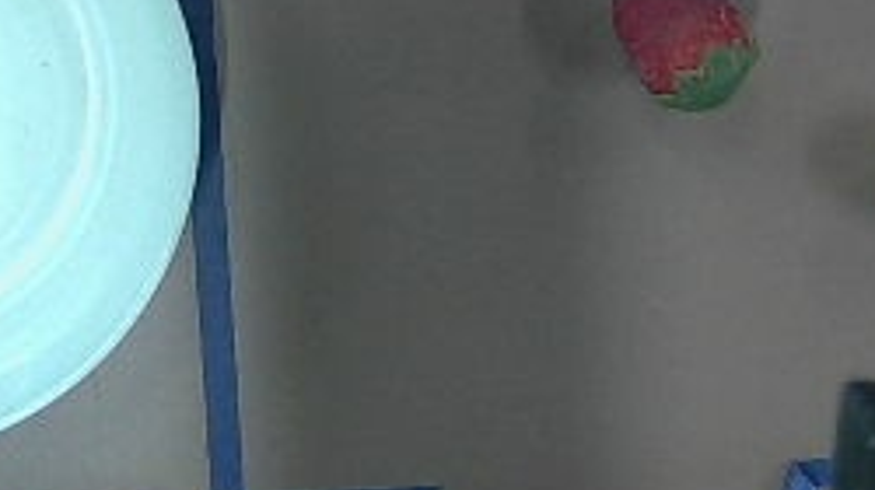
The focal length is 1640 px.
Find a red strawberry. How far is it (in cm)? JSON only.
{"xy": [687, 40], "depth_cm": 42.7}
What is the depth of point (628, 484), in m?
0.49
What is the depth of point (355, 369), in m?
0.48
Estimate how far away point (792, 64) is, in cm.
45.7
